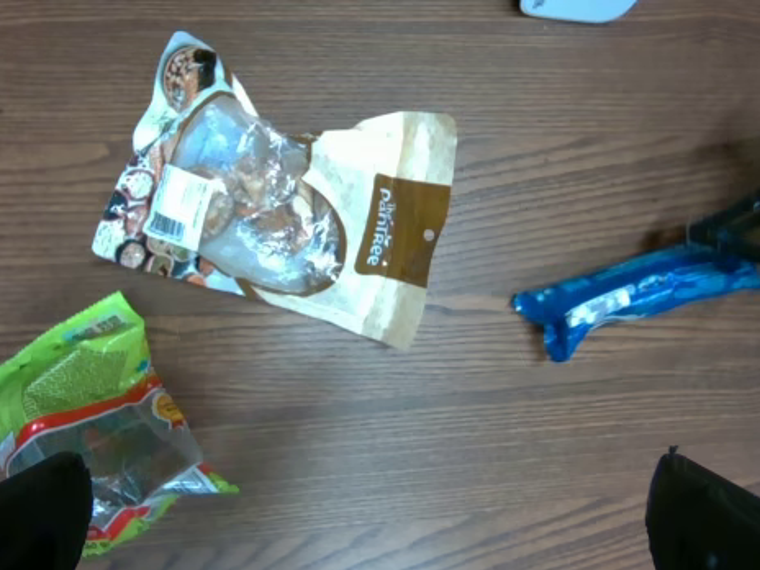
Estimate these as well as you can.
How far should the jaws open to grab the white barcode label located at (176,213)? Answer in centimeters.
3.2 centimeters
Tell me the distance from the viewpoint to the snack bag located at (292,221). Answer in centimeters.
35.5 centimeters
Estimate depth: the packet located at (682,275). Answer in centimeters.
38.7 centimeters
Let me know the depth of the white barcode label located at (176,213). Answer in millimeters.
341 millimeters
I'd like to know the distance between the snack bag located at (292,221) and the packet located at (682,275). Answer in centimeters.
28.5 centimeters
